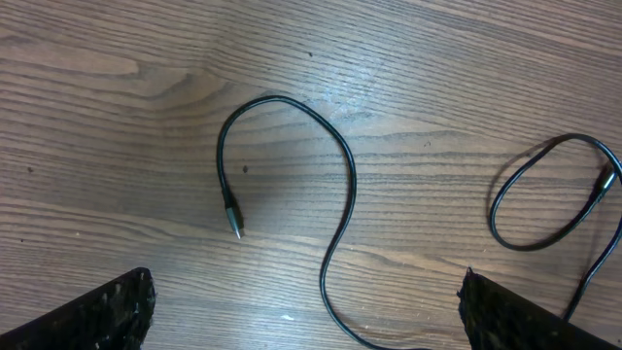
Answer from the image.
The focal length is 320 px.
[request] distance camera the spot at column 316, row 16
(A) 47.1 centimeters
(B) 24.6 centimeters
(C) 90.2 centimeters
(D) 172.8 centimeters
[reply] (B)
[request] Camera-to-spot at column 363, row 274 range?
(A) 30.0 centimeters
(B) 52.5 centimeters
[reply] (A)
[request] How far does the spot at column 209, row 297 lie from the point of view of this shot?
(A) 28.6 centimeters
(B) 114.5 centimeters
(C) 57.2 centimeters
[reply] (A)
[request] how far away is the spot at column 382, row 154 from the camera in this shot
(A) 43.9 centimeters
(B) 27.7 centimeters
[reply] (B)
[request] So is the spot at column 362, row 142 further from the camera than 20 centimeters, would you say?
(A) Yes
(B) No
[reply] (A)
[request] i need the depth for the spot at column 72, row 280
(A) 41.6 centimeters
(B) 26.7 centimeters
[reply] (B)
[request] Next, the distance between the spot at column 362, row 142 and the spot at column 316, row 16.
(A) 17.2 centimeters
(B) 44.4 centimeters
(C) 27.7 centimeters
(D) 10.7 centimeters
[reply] (D)
